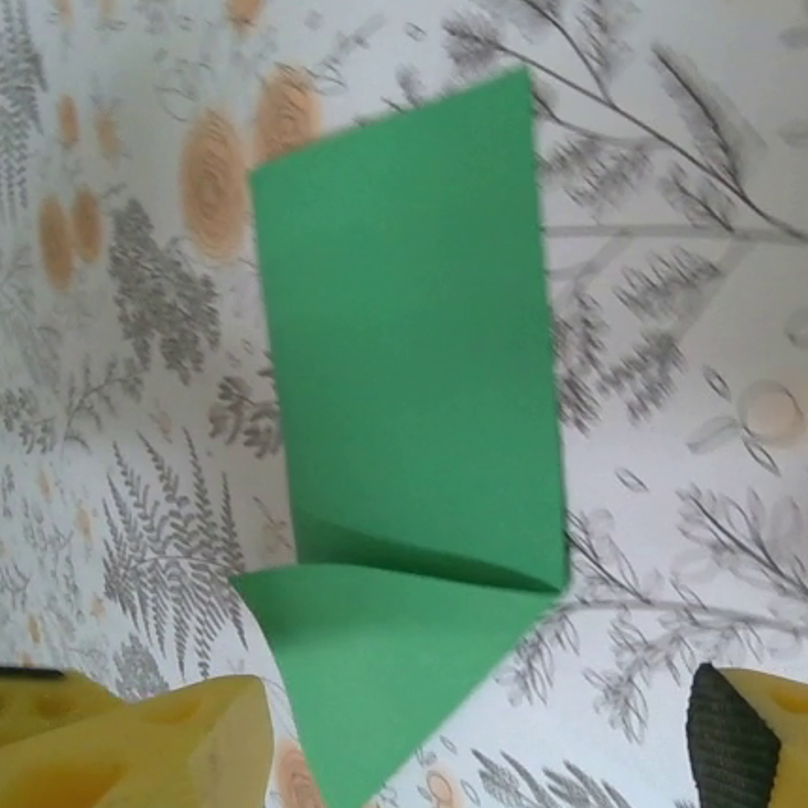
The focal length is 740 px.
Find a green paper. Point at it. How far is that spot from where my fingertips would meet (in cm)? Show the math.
Where the fingertips would meet: at (484, 705), depth ≈ 9.3 cm
Green paper: at (397, 228), depth ≈ 15.9 cm
Forward = object depth - fingertip depth = 15.9 - 9.3 = 6.6 cm
Right of the fingertips ≈ -1.8 cm
Down from the fingertips ≈ -7.8 cm
Distance = √(forward² + right² + down²) = √(6.6² + (-1.8)² + (-7.8)²) = 10.4 cm
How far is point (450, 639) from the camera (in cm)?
16.5
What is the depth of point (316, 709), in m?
0.200
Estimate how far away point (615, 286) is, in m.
0.124
